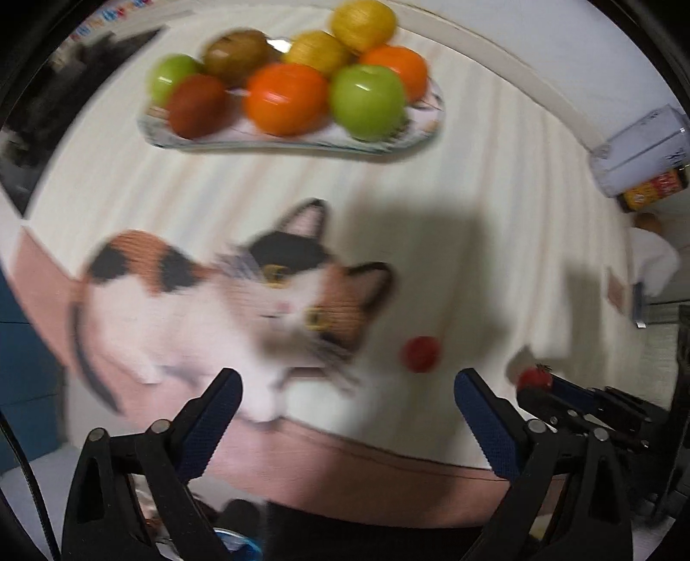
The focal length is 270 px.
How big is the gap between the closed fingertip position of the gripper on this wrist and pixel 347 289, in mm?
61

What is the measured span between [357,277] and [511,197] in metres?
0.17

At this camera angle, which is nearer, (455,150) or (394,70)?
(394,70)

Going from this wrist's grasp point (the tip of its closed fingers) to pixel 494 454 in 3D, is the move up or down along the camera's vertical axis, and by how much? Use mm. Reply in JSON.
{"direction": "down", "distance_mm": 20}

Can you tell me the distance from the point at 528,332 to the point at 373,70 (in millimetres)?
244

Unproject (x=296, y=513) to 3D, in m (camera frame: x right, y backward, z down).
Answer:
(-0.041, -0.158, 0.180)

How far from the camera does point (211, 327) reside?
0.17 m

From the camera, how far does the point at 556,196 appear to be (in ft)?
0.72

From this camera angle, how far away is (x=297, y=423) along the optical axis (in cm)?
16.6

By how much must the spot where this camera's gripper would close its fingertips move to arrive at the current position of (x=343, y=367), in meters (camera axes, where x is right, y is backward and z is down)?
(-0.002, -0.043, 0.016)

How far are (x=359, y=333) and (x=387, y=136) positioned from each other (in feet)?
0.47

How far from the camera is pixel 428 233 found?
7.51 inches

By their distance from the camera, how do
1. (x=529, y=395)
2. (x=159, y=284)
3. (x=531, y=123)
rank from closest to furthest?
(x=529, y=395) → (x=159, y=284) → (x=531, y=123)

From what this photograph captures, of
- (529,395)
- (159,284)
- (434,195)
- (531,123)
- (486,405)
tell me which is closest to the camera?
(486,405)

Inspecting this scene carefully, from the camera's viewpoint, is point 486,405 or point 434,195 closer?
point 486,405

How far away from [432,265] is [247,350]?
0.14 m

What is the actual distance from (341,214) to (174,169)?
5.96 inches

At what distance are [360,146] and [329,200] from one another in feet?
0.15

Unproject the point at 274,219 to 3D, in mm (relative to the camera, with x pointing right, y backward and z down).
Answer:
(-51, -178, -52)

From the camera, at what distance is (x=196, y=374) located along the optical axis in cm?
16.1

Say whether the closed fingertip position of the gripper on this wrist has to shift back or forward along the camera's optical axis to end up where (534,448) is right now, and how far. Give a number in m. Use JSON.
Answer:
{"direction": "back", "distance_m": 0.078}

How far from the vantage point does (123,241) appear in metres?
0.16

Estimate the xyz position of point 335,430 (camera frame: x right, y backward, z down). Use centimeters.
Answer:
(-0.8, -16.9, 9.6)

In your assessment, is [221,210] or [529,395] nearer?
[529,395]

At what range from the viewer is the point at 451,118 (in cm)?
20.8

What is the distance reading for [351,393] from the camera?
0.17m

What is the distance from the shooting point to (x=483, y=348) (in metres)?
0.19
